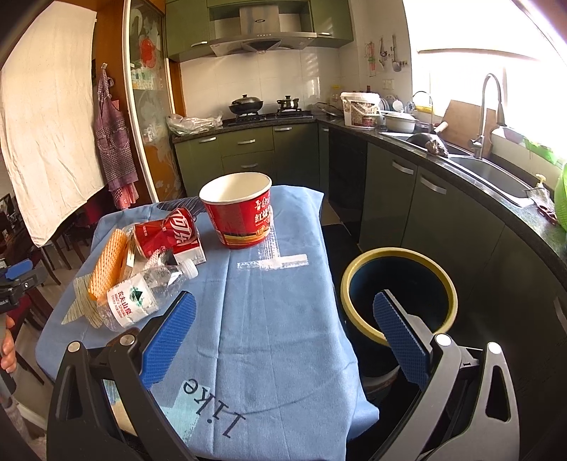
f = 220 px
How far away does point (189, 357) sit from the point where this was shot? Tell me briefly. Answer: Estimated at 216 mm.
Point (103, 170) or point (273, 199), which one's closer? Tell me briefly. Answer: Point (273, 199) is in front.
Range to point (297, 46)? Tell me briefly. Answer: Somewhere near 1606 mm.
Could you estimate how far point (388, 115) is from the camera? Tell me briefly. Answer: I'd say 1027 mm.
